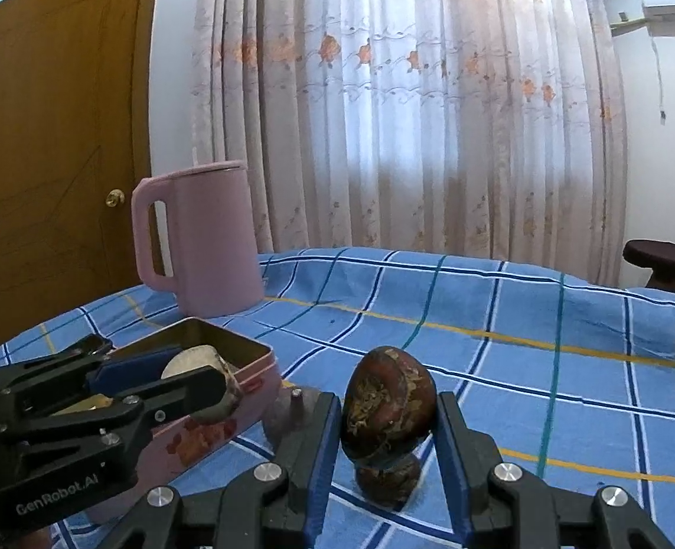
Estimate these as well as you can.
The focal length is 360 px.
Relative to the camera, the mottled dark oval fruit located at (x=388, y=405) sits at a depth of 0.10 meters.
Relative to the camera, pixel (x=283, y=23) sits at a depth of 0.98 meters.
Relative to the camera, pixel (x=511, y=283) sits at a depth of 0.37 meters.
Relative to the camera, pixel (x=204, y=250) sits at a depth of 0.48 meters.
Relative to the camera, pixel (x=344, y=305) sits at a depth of 0.47 meters.
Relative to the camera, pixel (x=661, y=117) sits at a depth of 1.45 meters.
